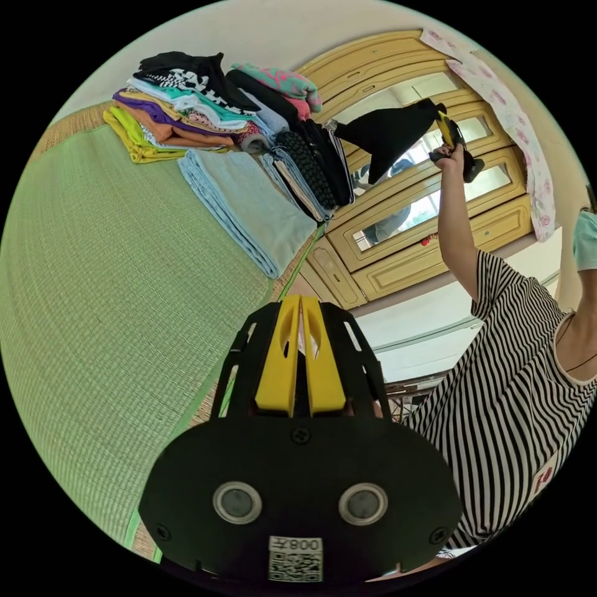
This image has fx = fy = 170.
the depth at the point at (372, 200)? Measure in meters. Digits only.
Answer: 1.25
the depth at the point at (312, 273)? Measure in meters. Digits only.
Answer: 1.97
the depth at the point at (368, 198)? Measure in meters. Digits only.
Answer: 1.25
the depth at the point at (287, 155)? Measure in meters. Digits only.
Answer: 0.72
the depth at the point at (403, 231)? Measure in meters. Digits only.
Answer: 1.32
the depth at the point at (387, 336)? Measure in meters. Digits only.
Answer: 2.11
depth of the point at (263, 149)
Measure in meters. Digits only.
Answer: 0.76
